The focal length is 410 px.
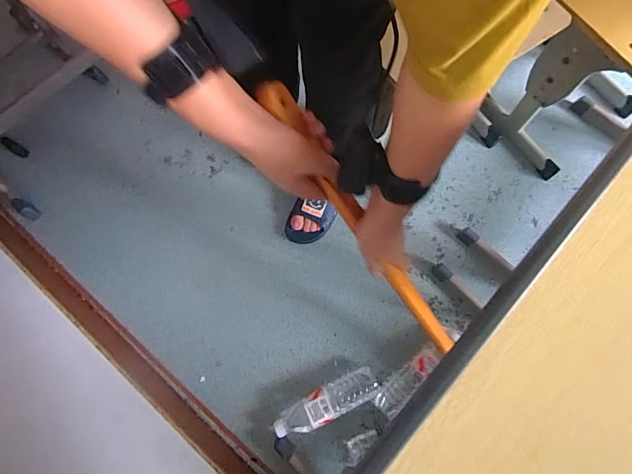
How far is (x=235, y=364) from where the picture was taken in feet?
3.034

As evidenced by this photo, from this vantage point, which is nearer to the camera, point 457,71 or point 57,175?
point 457,71

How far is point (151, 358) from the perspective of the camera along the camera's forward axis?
929 millimetres

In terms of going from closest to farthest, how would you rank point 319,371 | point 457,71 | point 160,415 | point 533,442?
point 533,442 → point 457,71 → point 160,415 → point 319,371

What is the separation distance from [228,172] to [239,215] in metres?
0.118

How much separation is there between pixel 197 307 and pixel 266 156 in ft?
2.184

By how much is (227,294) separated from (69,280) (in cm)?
36.6

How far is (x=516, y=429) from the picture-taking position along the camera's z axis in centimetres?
21.1

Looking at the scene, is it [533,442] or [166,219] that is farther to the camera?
[166,219]

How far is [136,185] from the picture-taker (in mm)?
1037

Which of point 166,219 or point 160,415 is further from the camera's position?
point 166,219

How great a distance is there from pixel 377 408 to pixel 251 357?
292 millimetres

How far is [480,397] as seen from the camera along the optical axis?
217 millimetres

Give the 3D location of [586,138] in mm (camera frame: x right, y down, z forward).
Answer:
(696, -253, 1002)

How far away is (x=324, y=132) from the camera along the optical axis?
0.437 meters

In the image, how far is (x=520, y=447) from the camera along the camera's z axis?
0.685ft

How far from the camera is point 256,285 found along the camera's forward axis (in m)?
0.962

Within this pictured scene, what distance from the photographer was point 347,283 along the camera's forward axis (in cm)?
94.8

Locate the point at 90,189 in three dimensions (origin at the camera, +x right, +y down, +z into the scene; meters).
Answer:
(-0.549, -0.118, 1.031)

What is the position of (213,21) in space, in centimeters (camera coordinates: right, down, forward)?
(-7.7, -16.3, 30.7)

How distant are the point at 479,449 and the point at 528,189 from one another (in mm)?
926

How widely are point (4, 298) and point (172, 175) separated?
42.5 centimetres

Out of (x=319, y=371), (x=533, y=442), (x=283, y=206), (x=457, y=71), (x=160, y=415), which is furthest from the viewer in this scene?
(x=283, y=206)
